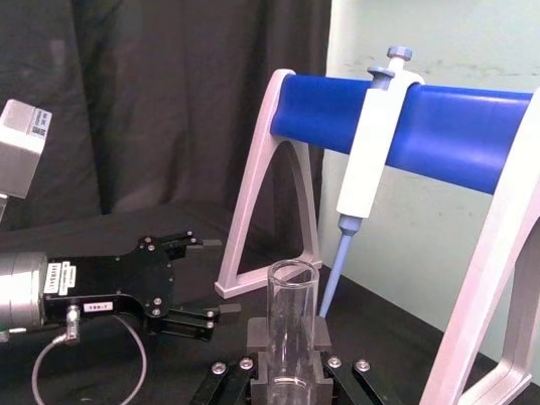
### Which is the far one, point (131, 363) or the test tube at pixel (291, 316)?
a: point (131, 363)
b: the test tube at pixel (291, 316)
a

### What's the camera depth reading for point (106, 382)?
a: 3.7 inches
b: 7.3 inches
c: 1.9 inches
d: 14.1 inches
d

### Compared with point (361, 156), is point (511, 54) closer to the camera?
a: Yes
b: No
b

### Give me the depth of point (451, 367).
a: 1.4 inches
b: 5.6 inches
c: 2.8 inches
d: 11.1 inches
d

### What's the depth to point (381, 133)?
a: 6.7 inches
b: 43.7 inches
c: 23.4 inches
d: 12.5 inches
d

